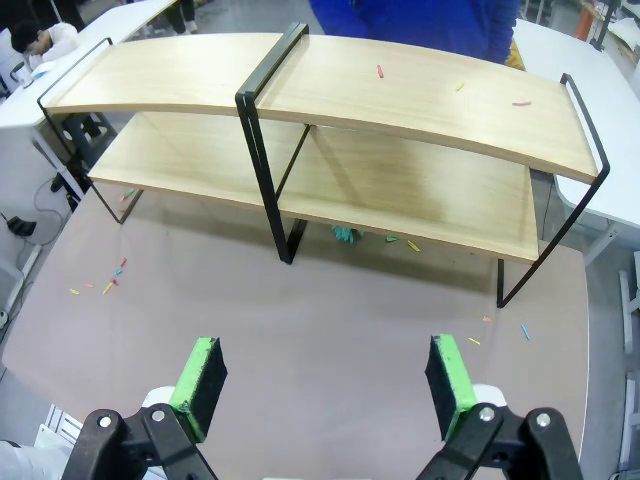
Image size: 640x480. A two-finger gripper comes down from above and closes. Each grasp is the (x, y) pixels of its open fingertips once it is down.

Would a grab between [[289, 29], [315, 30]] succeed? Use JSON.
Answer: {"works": false, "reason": "off_balance"}

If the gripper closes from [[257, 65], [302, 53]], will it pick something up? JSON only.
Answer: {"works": true}

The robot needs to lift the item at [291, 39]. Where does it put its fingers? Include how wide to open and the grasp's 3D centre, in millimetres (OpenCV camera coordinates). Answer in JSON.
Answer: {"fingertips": [[255, 60], [300, 63]], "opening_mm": 63, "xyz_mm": [-55, -239, 422]}

